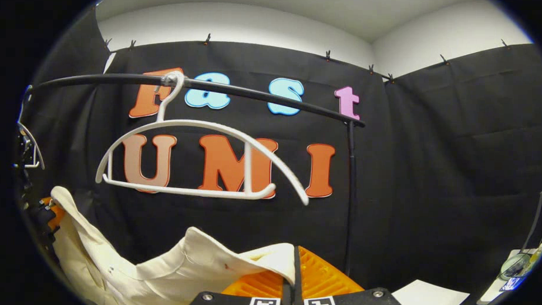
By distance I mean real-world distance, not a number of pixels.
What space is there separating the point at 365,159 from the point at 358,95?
52.4 cm

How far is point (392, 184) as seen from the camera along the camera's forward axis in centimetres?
108.4

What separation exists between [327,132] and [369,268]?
1.089 metres

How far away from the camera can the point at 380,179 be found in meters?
1.063

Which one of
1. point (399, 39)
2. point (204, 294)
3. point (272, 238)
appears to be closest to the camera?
point (204, 294)

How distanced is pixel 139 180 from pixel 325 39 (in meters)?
2.475

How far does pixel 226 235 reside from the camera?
822mm

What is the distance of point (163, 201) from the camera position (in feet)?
2.615

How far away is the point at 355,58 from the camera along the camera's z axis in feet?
6.606

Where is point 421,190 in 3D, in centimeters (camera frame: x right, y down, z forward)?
(90.1, 25.4, 84.3)

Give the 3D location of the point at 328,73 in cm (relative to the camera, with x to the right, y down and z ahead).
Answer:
(38.5, -62.6, 116.0)

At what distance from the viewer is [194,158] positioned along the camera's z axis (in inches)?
33.91

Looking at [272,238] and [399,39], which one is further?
[399,39]

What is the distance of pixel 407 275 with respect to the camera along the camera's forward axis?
2.248ft

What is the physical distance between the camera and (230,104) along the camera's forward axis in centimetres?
94.9

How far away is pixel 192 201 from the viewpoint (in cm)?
82.1

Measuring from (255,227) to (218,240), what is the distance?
203mm

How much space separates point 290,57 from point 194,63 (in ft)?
2.079

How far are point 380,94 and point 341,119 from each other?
1.120 meters

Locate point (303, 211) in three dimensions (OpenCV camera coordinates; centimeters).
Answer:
(16.6, 34.7, 91.5)

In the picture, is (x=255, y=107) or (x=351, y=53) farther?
(x=351, y=53)

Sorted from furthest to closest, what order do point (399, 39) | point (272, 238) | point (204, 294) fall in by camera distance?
1. point (399, 39)
2. point (272, 238)
3. point (204, 294)

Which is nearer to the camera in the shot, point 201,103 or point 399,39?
point 201,103
